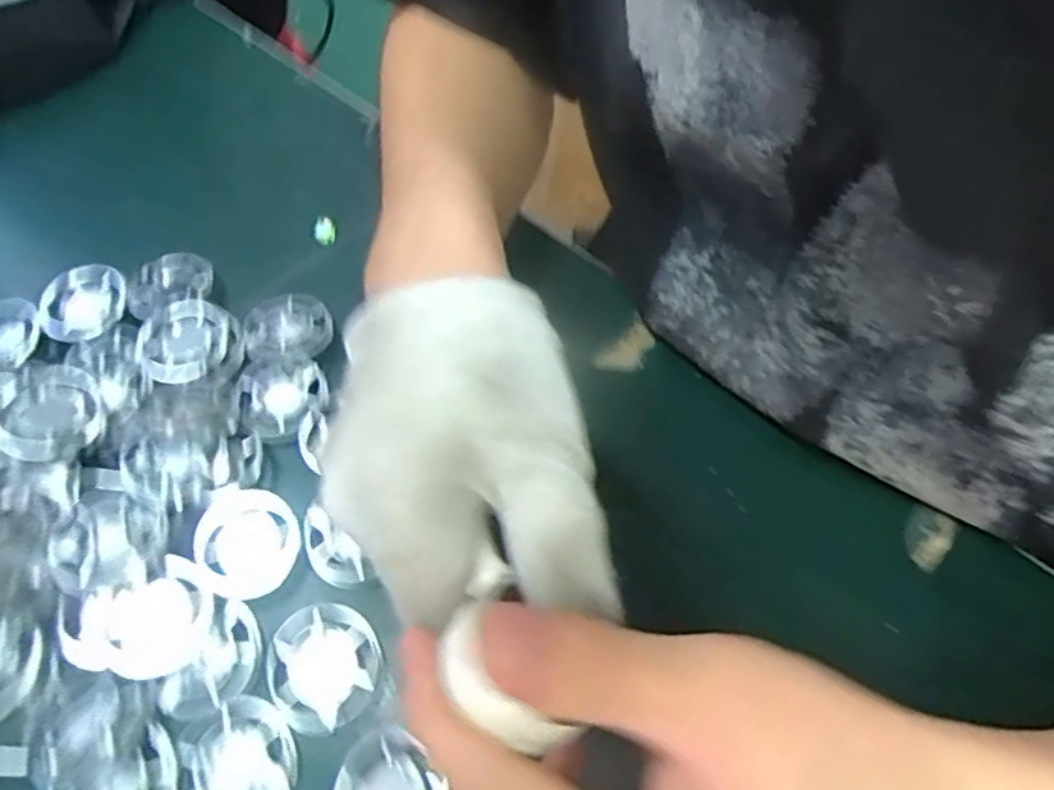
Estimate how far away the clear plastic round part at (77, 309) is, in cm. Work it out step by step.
Opposite edges: (38, 304), (126, 304)
Physical size: about 4.2 cm
Size in the image = 126 - 38 = 88 px
Focal length: about 730 px
Distance = focal length * physical size / size in the image = 730 * 4.2 / 88 = 34.8 cm
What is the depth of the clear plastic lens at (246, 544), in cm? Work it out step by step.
Opposite edges: (245, 489), (245, 601)
Physical size: about 4.4 cm
Size in the image = 601 - 489 = 112 px
Distance = focal length * physical size / size in the image = 730 * 4.4 / 112 = 28.7 cm
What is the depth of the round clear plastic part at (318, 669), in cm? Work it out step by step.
Opposite edges: (322, 602), (322, 736)
Physical size: about 4.8 cm
Size in the image = 736 - 602 = 134 px
Distance = focal length * physical size / size in the image = 730 * 4.8 / 134 = 26.1 cm
